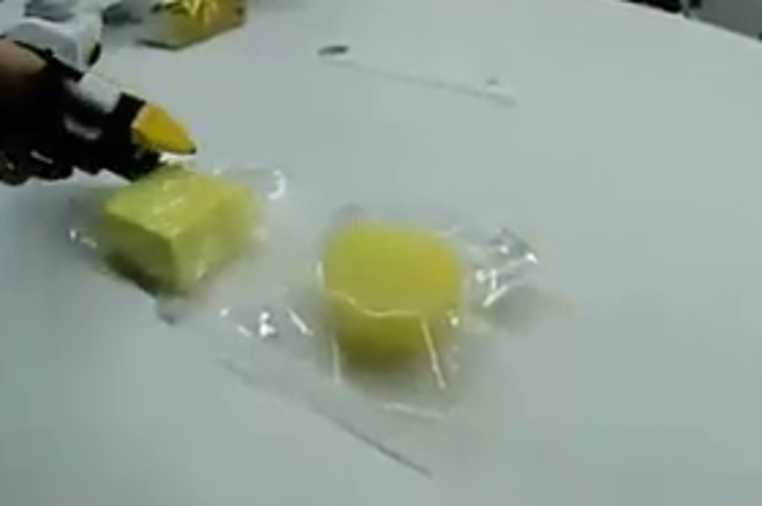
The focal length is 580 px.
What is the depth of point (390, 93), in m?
0.566
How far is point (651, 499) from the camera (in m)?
0.239
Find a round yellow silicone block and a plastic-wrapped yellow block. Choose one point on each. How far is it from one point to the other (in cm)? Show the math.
Round yellow silicone block: pixel (387, 276), depth ≈ 29.7 cm
Plastic-wrapped yellow block: pixel (175, 227), depth ≈ 32.8 cm
Gap in the image plane ≈ 13.4 cm
Depth gap = 32.8 - 29.7 = 3.1 cm
Straight-line distance = √(gap in the image plane² + depth gap²) = √(13.4² + 3.1²) = 13.8 cm
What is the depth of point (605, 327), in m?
0.322
